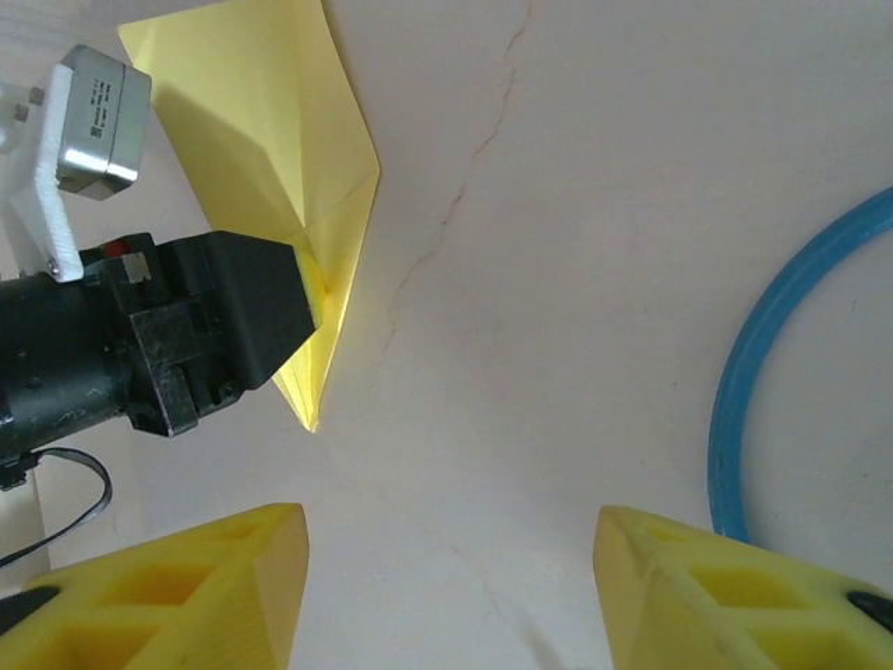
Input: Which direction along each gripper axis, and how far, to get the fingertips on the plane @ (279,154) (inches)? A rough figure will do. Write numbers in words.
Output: Left: three inches / up: one inch / forward: eight inches.
